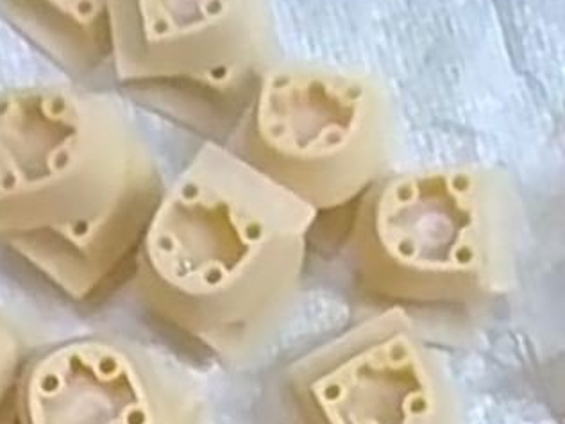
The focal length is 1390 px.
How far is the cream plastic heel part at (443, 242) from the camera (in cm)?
40.9
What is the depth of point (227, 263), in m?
0.379
